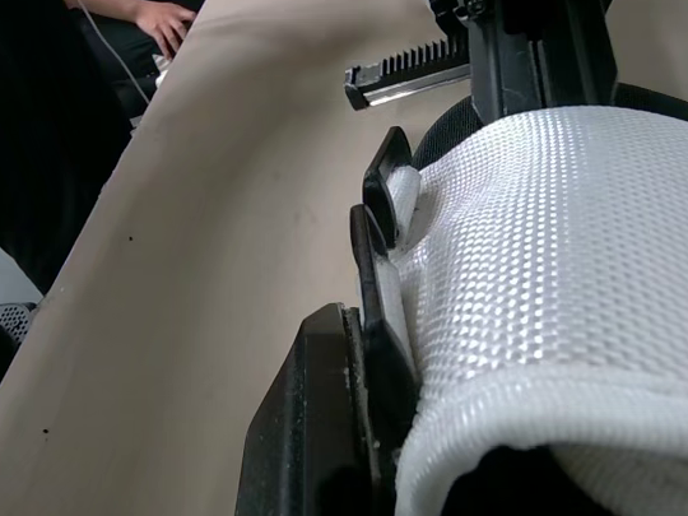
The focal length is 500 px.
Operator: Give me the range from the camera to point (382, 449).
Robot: Roughly 2.3 inches from the viewpoint.
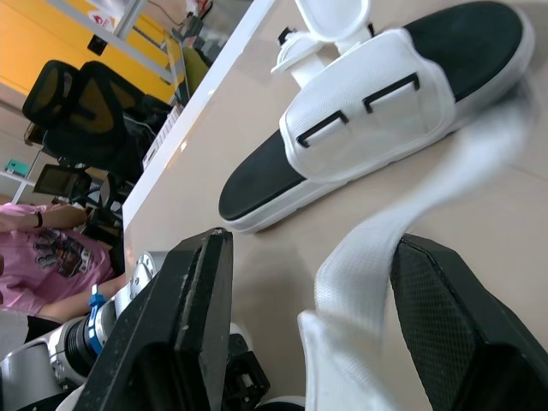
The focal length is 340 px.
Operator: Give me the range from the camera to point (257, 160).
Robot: Roughly 11.8 inches from the viewpoint.
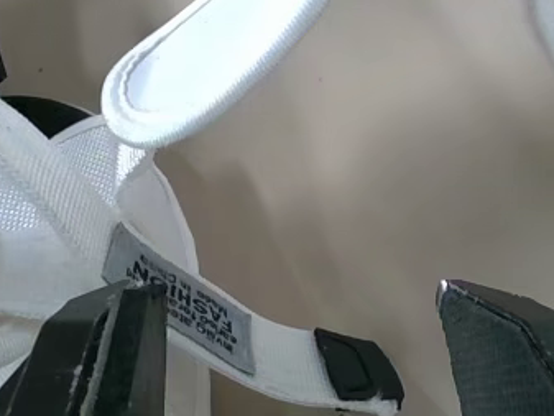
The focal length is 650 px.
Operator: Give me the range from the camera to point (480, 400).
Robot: Roughly 3.5 inches from the viewpoint.
